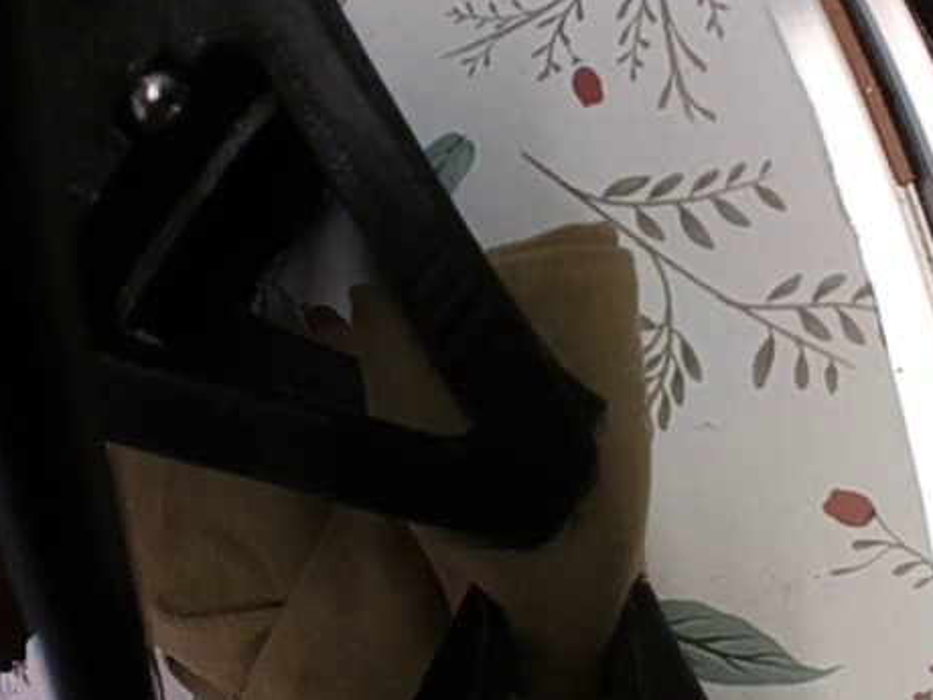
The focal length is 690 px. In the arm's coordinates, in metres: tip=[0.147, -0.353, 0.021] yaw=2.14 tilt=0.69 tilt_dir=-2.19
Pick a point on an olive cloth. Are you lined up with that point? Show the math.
Olive cloth: at (301, 609)
Going straight down, the gripper lands at: (560, 609)
Error right in the image: about -0.053 m
Error up in the image: about -0.010 m
Image right, in the arm's axes = (cos(yaw), sin(yaw)) = (cos(2.14), sin(2.14)) = (-0.539, 0.842)
Image up, in the arm's axes = (-sin(yaw), cos(yaw)) = (-0.842, -0.539)
Move = error right * image right + error up * image up = -0.053 * (-0.539, 0.842) + (-0.010) * (-0.842, -0.539) = (0.037, -0.039) m
New position = tip + move = (0.147, -0.353) + (0.037, -0.039) = (0.184, -0.392) m
Length of the move = sqrt(0.037^2 + (-0.039)^2) = 0.054 m
Lined up (within 0.02 m)? 0.054 >= 0.02, so no
